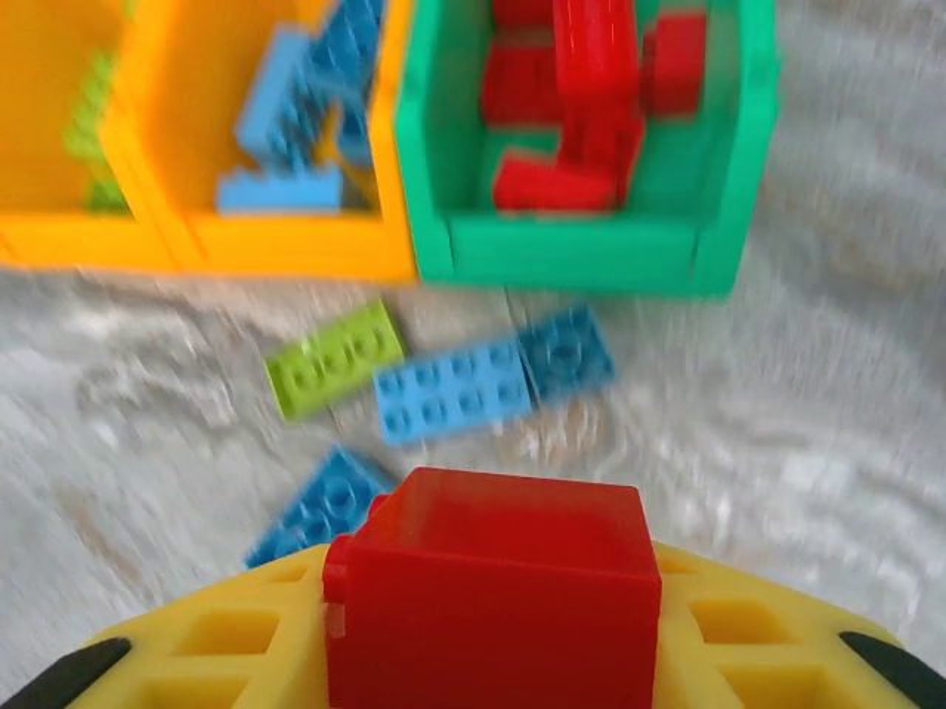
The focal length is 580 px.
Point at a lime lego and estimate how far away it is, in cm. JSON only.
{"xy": [336, 359], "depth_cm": 26.5}
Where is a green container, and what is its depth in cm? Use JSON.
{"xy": [591, 251], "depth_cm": 21.2}
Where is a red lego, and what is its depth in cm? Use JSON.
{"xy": [491, 584], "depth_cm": 6.2}
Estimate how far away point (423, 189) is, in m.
0.211
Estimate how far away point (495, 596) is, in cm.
6.2
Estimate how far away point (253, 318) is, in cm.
29.1
